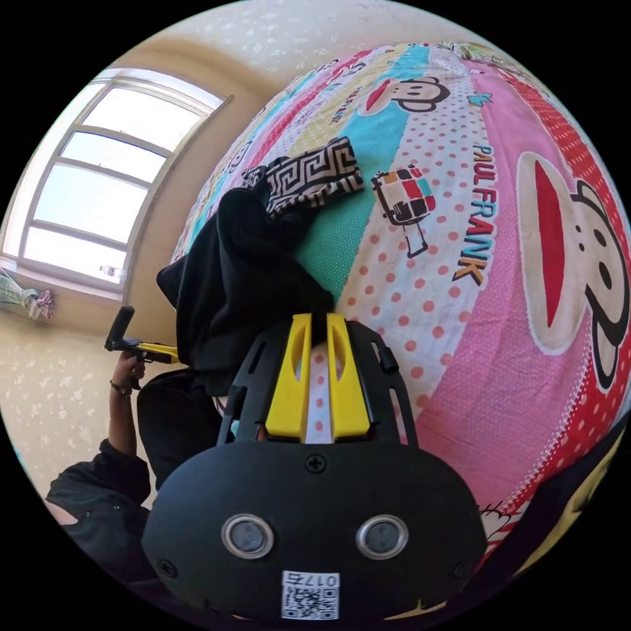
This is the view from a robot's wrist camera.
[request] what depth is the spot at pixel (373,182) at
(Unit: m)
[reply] Somewhere near 0.153 m.
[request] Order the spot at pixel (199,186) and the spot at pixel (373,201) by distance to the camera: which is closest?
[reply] Pretty sure it's the spot at pixel (373,201).
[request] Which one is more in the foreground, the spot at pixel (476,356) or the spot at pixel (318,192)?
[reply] Closer: the spot at pixel (476,356)
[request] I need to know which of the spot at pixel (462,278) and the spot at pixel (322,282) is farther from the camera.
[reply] The spot at pixel (322,282) lies farther out.
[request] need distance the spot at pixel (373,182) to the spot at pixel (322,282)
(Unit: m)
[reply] Best guess: 0.122 m.
